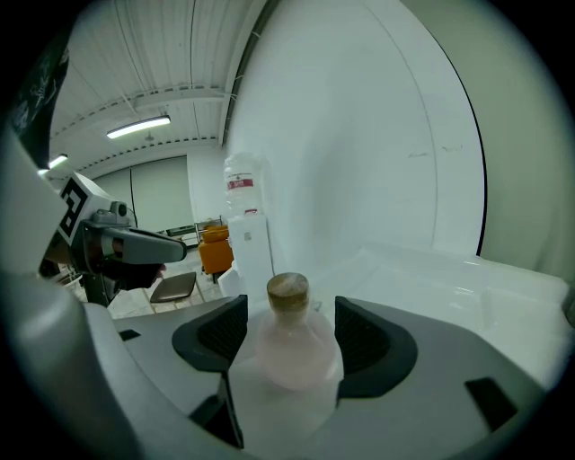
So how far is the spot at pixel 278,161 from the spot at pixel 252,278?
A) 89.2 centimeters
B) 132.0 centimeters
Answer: A)
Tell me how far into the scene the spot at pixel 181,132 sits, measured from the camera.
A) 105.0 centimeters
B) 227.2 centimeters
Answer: B)
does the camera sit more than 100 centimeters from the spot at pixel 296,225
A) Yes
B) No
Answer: B)
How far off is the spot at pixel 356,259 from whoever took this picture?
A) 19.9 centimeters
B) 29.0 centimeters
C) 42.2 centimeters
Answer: B)
